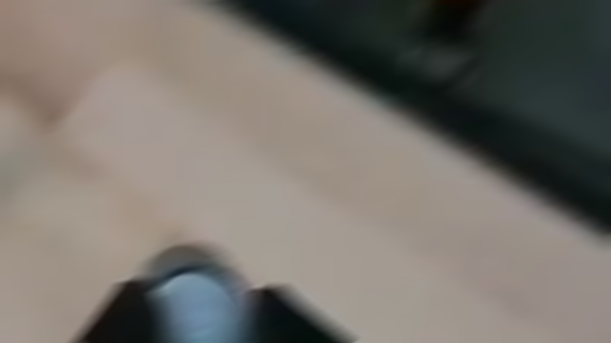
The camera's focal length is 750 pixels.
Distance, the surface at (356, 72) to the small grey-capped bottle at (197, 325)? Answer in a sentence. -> The distance is about 27.0 cm.
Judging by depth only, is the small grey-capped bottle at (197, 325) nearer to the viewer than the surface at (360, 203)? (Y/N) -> Y
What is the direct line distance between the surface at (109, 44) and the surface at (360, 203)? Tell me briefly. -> About 13.6 cm.
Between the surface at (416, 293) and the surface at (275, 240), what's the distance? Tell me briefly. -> roughly 6.3 cm
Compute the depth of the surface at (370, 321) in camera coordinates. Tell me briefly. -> Roughly 32.4 cm from the viewpoint.
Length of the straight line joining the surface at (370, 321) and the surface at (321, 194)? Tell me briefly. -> Approximately 5.8 cm.
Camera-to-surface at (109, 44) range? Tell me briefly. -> 34.1 cm from the camera.
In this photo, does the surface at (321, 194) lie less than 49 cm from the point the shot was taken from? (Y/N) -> Y
